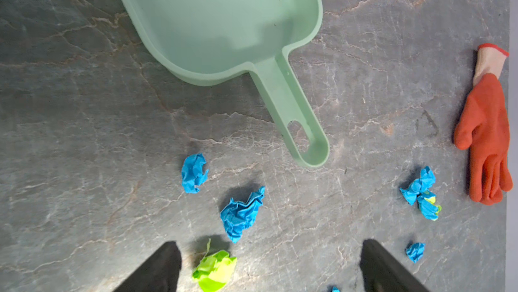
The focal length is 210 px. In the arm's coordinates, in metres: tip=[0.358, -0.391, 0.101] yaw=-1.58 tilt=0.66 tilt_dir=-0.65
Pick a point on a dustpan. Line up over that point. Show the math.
Dustpan: pixel (221, 11)
Going straight down, the gripper lands at: (221, 208)
Offset right in the picture ≈ -0.001 m
Offset up in the picture ≈ 0.146 m
Picture right, in the arm's axes = (cos(yaw), sin(yaw)) = (cos(-1.58), sin(-1.58)) = (-0.009, -1.000)
Picture up, in the arm's axes = (-sin(yaw), cos(yaw)) = (1.000, -0.009)
Move = offset right × picture right + offset up × picture up = -0.001 × (-0.009, -1.000) + 0.146 × (1.000, -0.009) = (0.146, 0.000) m
Target = tip + move = (0.358, -0.391) + (0.146, 0.000) = (0.504, -0.391) m
Length of the move = √(0.146² + 0.000²) = 0.146 m
Lined up before the move (within 0.02 m)? 0.146 ≥ 0.02, so no
